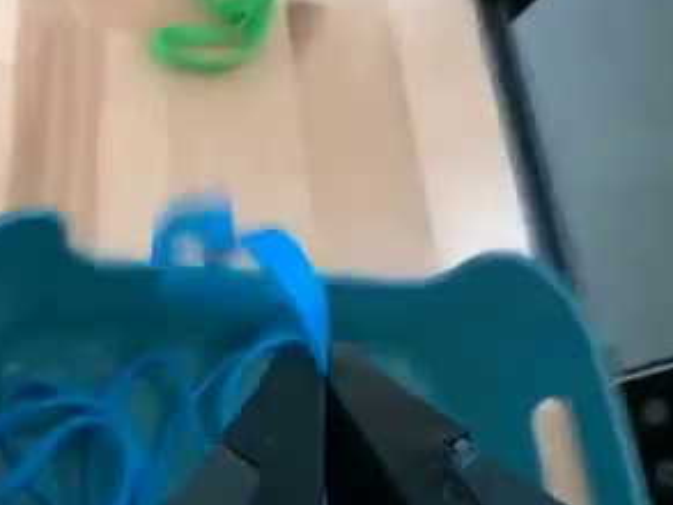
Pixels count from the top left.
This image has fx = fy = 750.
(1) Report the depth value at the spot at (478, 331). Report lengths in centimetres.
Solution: 20.8cm or so.
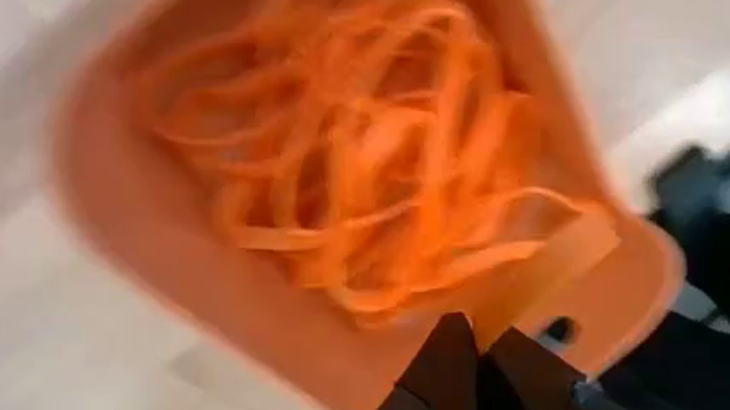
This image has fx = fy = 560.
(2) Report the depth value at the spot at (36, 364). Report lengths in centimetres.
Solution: 17.8cm or so.
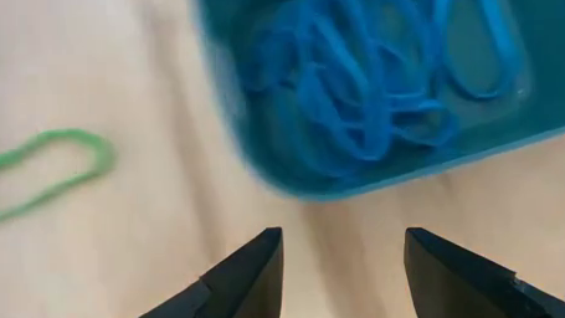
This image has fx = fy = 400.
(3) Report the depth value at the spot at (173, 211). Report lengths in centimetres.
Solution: 18.7cm or so.
